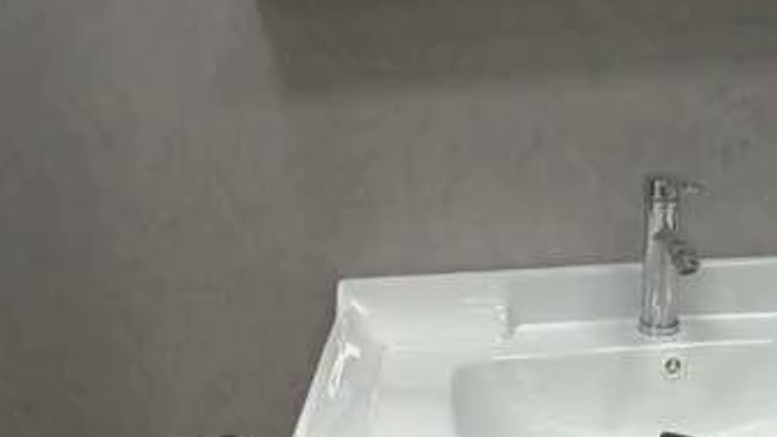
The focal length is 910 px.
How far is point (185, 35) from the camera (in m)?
1.124
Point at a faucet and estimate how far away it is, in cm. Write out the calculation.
Pixel: (667, 261)
Endpoints: (668, 337), (674, 176)
Size in pixels = sqrt((674 - 668)**2 + (337 - 176)**2) = 161 px
True size ~ 20.0 cm
Distance from the camera = focal length * true size / size in pixels = 910 * 20.0 / 161 = 113.0 cm
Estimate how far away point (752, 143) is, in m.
1.138
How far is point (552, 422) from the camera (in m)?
1.055
